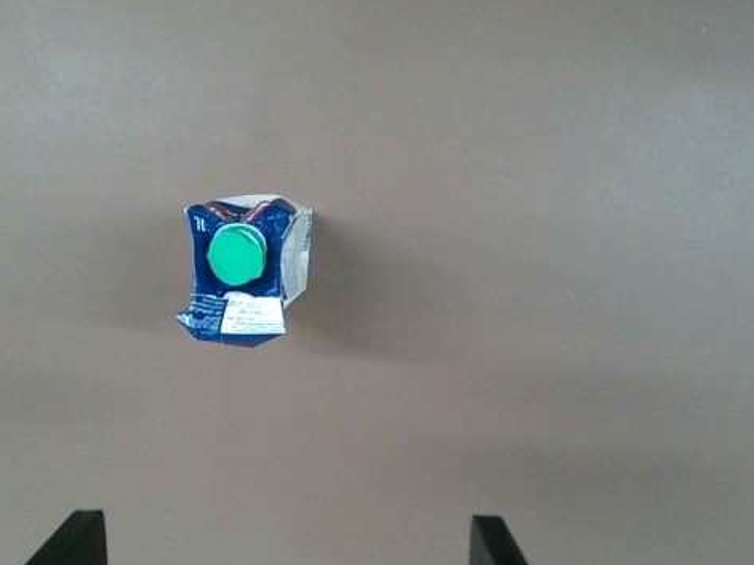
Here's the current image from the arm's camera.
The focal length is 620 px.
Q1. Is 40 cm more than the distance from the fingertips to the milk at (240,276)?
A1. Yes.

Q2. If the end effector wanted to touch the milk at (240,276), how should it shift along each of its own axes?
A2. 3.9 cm to the left / 5.5 cm up / 18.3 cm forward.

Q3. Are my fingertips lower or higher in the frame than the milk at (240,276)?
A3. Lower.

